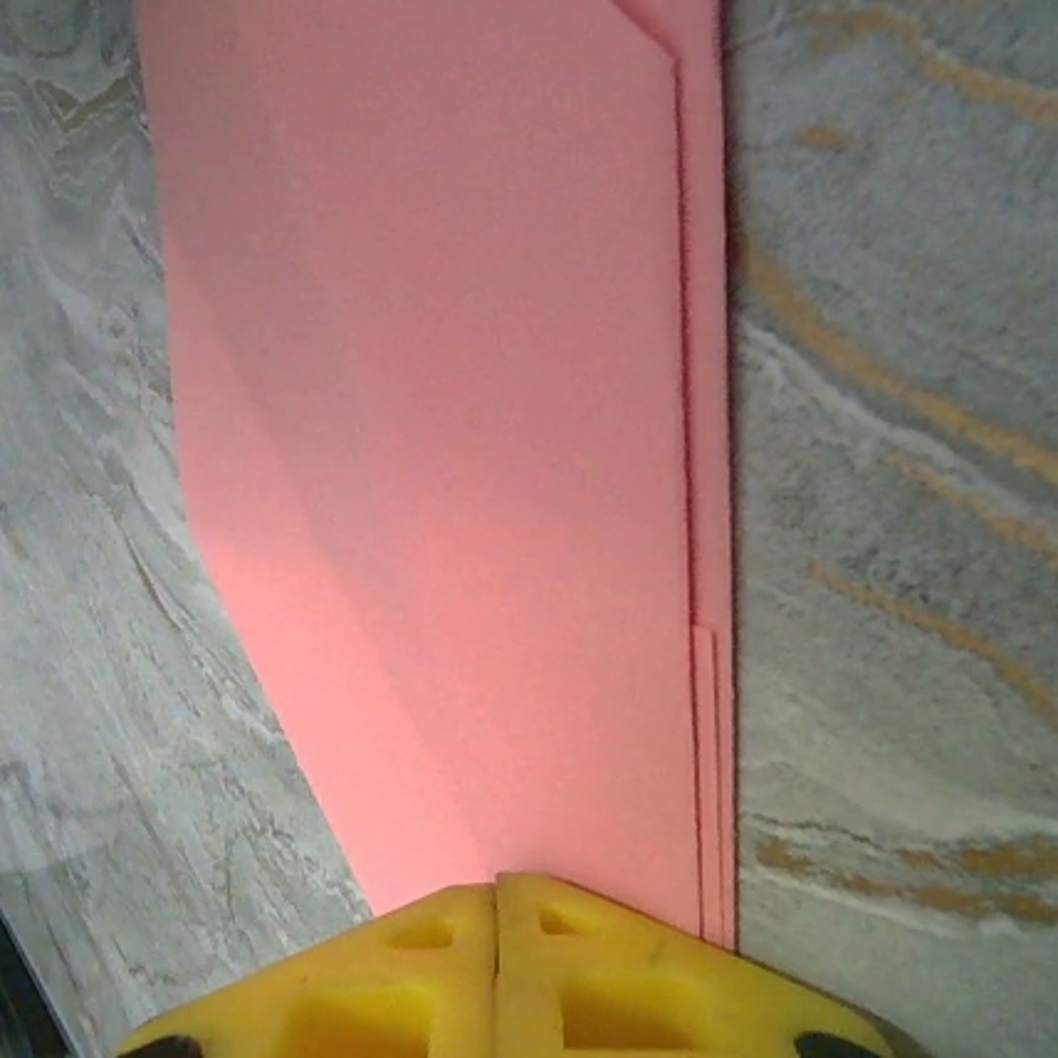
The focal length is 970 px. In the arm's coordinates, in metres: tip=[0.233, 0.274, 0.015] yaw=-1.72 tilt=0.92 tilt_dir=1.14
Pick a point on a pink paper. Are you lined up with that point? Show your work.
Pink paper: pixel (443, 194)
Spot straight below the gripper: (537, 911)
Gap right in the picture ≈ -0.007 m
Gap up in the picture ≈ 0.068 m
Picture right, in the arm's axes = (cos(yaw), sin(yaw)) = (cos(-1.72), sin(-1.72)) = (-0.149, -0.989)
Picture up, in the arm's axes = (-sin(yaw), cos(yaw)) = (0.989, -0.149)
Move = gap right × picture right + gap up × picture up = -0.007 × (-0.149, -0.989) + 0.068 × (0.989, -0.149) = (0.068, -0.003) m
Target = tip + move = (0.233, 0.274) + (0.068, -0.003) = (0.301, 0.271) m
Length of the move = √(0.068² + (-0.003)²) = 0.068 m
Lined up (within 0.02 m)? 0.068 ≥ 0.02, so no
